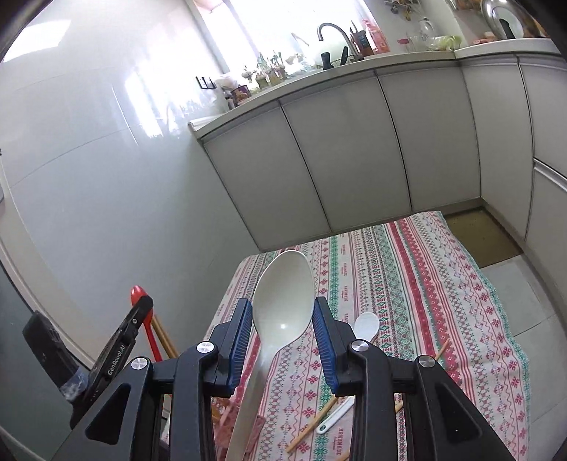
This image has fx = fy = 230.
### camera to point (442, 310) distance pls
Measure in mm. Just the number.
289

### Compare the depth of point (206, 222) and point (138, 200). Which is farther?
point (206, 222)

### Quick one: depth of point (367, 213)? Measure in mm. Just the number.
975

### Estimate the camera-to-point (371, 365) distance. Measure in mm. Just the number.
64

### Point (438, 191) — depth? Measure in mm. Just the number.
839

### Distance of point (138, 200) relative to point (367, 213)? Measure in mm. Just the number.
910

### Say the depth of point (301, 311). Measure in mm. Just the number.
118

